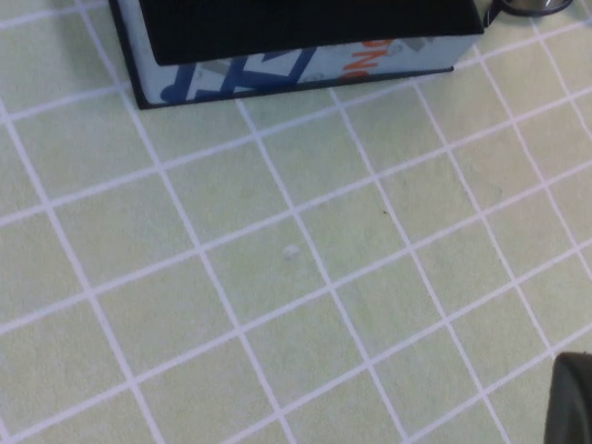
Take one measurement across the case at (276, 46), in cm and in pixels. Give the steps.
Actual size ≈ 16.8 cm
Opposite edges: (123, 46), (469, 46)
Size in pixels = 469 − 123 = 346 px
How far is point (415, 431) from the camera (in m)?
0.309
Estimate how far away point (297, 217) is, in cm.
31.4
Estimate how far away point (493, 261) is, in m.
0.348
